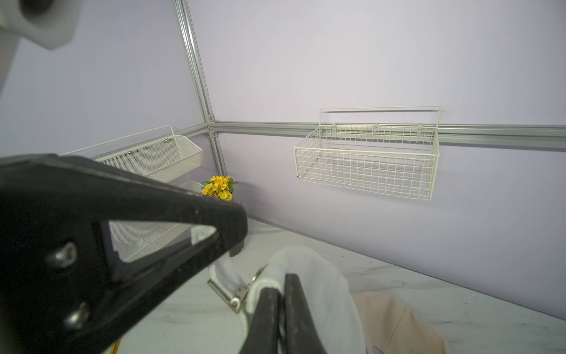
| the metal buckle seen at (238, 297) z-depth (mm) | 89 |
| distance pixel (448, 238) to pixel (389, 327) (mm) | 280 |
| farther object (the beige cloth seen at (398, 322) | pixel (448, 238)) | pixel (448, 238) |
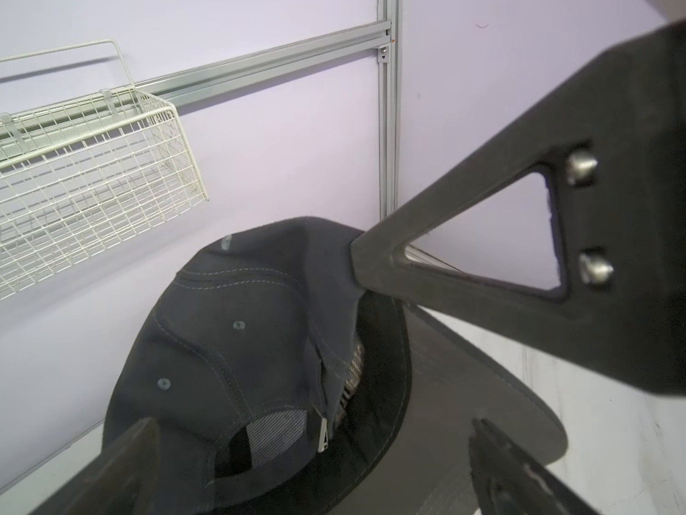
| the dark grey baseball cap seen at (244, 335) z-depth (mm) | 187 |
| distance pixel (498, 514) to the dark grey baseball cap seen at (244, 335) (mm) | 145 |
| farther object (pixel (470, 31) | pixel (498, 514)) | pixel (470, 31) |
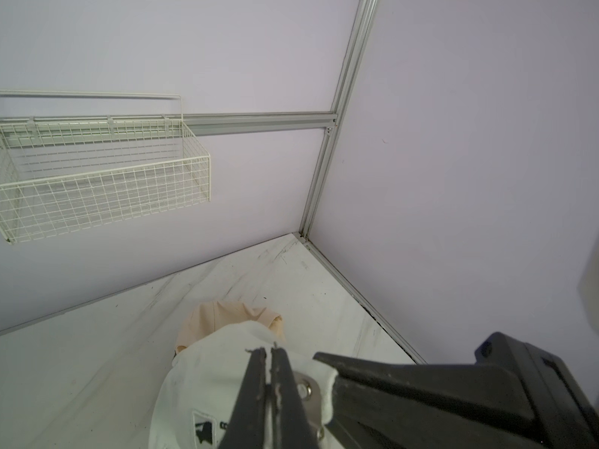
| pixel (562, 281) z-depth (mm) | 488 |
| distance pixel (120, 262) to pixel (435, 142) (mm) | 766 |
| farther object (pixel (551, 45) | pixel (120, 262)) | pixel (120, 262) |
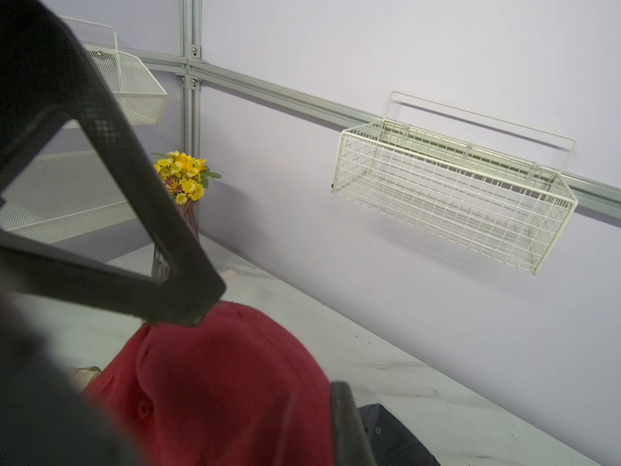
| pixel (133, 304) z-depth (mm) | 82 |
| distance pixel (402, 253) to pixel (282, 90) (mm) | 382 |
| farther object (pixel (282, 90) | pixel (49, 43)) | pixel (282, 90) |
